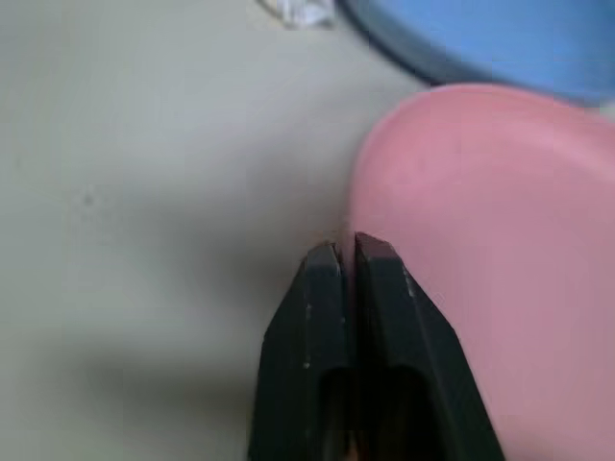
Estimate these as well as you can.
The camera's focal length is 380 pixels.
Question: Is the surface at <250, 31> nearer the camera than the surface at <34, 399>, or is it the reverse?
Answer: The surface at <34, 399>

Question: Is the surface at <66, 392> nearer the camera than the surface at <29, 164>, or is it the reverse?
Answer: The surface at <66, 392>

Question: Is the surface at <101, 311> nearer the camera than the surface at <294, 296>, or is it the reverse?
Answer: The surface at <294, 296>

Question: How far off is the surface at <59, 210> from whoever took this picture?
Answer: 0.11m

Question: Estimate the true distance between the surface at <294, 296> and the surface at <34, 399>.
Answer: 0.07m

